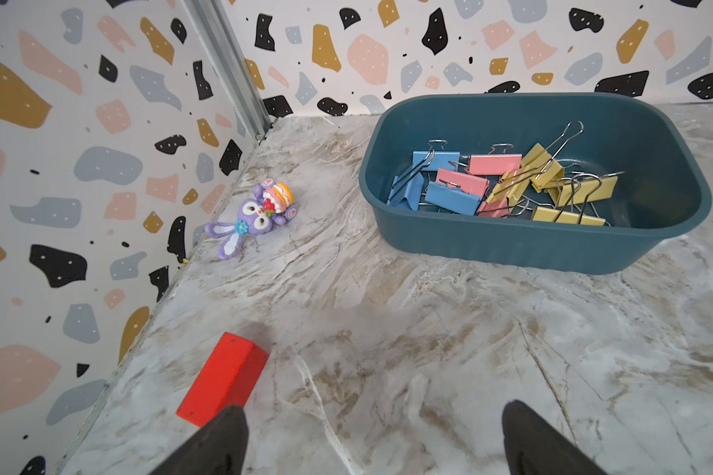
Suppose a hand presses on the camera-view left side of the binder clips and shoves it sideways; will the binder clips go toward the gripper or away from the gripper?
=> away from the gripper
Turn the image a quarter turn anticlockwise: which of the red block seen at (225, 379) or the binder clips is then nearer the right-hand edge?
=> the red block
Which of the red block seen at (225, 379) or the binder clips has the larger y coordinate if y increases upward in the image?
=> the binder clips
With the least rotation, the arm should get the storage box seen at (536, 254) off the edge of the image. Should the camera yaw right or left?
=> left
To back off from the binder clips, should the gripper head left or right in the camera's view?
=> left
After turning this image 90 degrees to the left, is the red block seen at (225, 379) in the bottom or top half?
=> bottom
